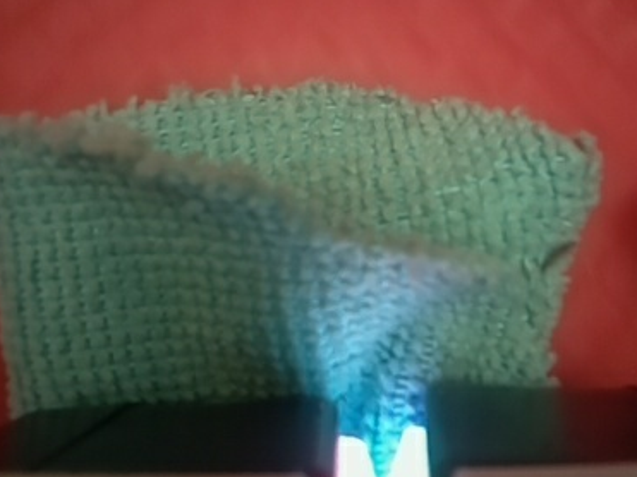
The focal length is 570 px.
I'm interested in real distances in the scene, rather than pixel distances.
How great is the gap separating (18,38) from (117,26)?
0.01 metres

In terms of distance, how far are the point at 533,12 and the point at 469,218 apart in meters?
0.03

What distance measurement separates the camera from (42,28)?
2.93 inches

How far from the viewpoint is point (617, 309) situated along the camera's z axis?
0.08 metres

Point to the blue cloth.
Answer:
(268, 244)

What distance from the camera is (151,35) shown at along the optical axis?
0.08 meters

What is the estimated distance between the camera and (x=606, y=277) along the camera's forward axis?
7.9 centimetres

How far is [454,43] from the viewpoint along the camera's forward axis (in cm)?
7.8

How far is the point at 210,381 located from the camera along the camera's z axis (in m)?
0.07

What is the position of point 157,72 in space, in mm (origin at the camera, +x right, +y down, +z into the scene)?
(-21, -22, 75)

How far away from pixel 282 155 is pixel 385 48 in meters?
0.02

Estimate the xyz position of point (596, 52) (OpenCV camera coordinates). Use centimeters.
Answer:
(4.0, -2.7, 7.9)

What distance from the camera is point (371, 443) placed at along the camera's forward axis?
0.222ft

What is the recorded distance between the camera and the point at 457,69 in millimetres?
78

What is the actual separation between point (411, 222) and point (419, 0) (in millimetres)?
33
